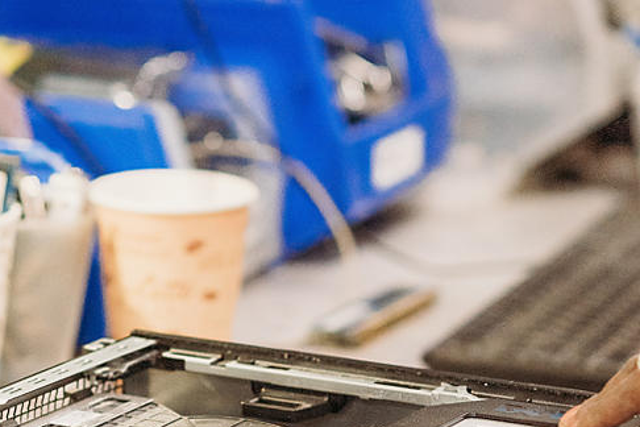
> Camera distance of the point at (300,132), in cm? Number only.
174.1
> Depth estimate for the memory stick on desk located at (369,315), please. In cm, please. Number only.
160.9
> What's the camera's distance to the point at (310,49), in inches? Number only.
67.2
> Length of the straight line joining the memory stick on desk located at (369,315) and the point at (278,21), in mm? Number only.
244
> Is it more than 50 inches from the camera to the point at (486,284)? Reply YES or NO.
YES
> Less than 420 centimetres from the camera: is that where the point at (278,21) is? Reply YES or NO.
YES
